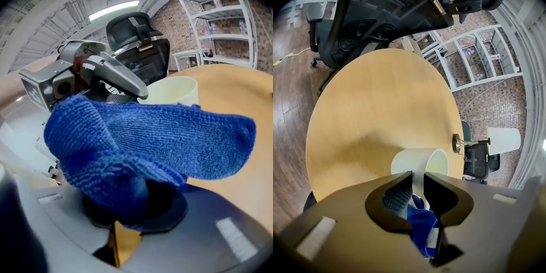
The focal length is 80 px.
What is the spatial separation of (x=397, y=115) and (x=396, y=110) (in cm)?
1.3

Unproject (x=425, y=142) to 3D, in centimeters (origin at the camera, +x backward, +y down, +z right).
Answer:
(-25.0, 1.9, 4.9)

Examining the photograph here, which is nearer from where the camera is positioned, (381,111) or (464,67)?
(381,111)

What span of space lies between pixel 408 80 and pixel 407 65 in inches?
2.59

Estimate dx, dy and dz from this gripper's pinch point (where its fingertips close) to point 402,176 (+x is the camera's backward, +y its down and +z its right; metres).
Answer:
(0.015, 0.000, -0.028)

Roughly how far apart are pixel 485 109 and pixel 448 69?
135.5cm

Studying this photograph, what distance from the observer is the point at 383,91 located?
0.519 feet

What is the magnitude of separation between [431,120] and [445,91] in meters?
0.316

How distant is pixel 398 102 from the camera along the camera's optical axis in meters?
0.186

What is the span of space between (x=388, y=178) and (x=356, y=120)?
0.106 m

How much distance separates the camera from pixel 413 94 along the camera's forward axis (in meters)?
0.227

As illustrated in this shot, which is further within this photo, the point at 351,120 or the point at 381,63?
the point at 381,63

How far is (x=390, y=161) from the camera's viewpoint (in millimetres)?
161

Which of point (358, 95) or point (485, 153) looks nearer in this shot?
point (358, 95)

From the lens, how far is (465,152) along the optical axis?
1.046 meters

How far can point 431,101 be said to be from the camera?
0.978ft

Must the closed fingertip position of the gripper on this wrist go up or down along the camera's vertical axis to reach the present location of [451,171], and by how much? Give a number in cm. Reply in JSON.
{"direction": "down", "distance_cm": 15.9}

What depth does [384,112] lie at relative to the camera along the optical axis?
160 mm

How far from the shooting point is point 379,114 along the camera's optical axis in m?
0.152

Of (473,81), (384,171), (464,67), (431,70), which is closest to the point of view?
(384,171)

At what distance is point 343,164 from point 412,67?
0.331 meters

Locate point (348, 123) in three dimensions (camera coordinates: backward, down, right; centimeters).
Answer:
(-11.3, -2.0, -9.8)

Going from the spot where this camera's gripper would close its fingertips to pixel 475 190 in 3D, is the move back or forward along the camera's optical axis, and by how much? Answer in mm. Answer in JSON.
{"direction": "back", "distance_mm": 65}

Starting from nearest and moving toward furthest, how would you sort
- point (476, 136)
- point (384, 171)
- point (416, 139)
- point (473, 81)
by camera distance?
point (384, 171) → point (416, 139) → point (473, 81) → point (476, 136)

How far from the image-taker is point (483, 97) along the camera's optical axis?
4.506 ft

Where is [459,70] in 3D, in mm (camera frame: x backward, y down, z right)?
(-1407, -1601, 1170)

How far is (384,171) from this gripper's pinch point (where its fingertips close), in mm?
81
